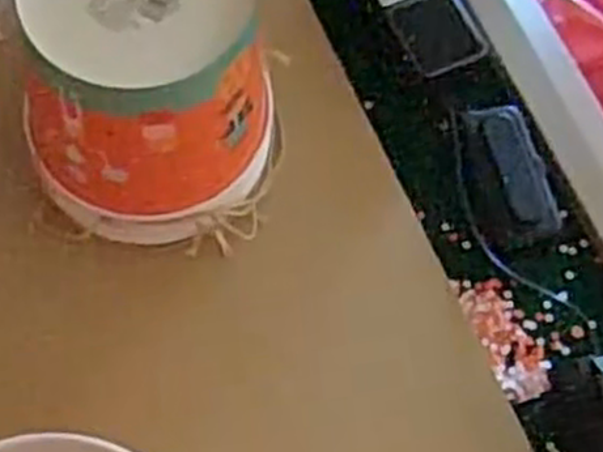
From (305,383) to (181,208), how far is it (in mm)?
137

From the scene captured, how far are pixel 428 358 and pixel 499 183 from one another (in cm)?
14.4

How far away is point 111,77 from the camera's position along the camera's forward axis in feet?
1.679

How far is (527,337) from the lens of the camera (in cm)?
66.5

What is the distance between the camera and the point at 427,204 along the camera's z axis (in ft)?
2.295

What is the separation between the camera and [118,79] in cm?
51.3

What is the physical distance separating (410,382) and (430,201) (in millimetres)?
139

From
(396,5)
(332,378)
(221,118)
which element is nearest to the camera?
(221,118)

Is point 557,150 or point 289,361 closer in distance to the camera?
point 289,361

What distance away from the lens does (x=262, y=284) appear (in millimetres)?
650

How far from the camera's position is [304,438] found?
0.618 metres

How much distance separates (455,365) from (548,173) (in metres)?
0.162

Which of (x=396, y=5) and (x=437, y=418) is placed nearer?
(x=437, y=418)

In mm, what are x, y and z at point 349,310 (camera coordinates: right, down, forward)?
(30, 54, 637)

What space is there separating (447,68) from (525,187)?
0.322ft

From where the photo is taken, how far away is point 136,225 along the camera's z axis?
62.3 cm

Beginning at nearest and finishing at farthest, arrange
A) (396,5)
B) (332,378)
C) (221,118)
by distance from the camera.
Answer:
1. (221,118)
2. (332,378)
3. (396,5)

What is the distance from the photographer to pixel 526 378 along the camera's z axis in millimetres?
654

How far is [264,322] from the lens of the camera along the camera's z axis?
0.644m

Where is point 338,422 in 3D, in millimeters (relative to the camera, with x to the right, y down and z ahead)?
(22, 123, 618)

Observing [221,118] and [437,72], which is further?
[437,72]

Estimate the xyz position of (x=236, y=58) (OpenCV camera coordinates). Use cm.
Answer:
(-3.6, -9.1, 53.2)

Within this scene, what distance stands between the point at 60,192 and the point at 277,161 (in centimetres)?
15.1
